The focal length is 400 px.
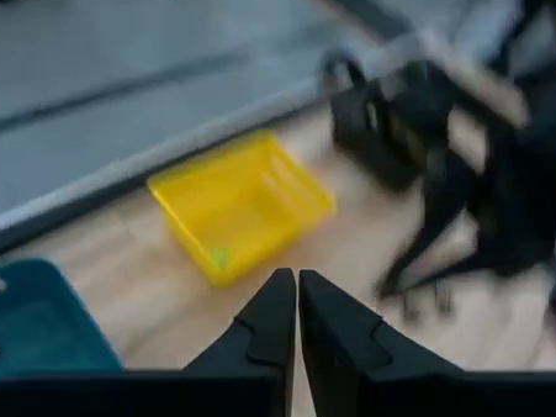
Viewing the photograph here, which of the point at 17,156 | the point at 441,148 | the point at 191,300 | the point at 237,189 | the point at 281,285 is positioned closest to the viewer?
the point at 281,285

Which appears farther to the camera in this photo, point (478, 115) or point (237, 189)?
point (478, 115)

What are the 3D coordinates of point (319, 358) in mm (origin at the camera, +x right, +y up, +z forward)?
(8, -30, 81)

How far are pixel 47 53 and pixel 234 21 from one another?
1030 mm

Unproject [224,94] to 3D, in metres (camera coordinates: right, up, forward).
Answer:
(-0.253, 0.538, 1.889)

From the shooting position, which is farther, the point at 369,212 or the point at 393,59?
the point at 393,59

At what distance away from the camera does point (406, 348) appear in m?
0.06

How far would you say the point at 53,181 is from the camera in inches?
53.91

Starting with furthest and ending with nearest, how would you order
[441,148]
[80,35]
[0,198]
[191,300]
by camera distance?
[80,35], [0,198], [191,300], [441,148]

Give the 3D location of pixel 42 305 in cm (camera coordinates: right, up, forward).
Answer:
(-19.6, -8.0, 31.9)

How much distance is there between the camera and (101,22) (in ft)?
6.55

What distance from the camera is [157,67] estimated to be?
1.89 metres

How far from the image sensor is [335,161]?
21.09 inches

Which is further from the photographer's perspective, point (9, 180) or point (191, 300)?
point (9, 180)

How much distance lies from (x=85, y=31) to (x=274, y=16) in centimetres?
110.2

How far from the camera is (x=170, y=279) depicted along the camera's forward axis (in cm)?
37.1

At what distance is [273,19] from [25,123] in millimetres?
1558

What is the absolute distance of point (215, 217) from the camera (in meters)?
0.43

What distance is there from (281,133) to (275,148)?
10.4 centimetres

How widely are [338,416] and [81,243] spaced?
0.36 m

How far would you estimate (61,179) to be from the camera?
1.38 m

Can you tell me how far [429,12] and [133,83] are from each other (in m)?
2.37

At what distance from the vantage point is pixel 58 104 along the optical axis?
159.6cm
